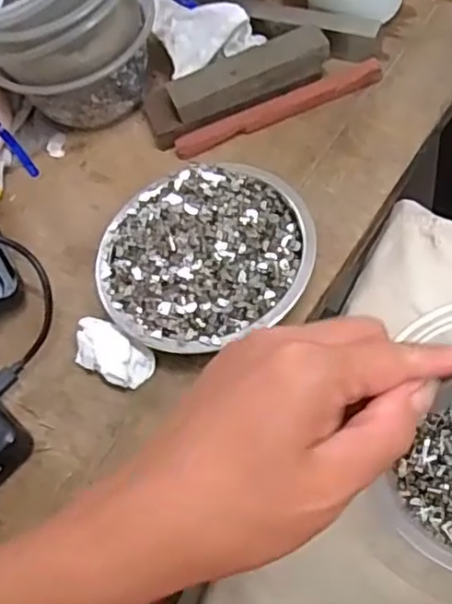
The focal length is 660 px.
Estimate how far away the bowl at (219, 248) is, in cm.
38.3
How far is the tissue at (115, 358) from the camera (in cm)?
36.6
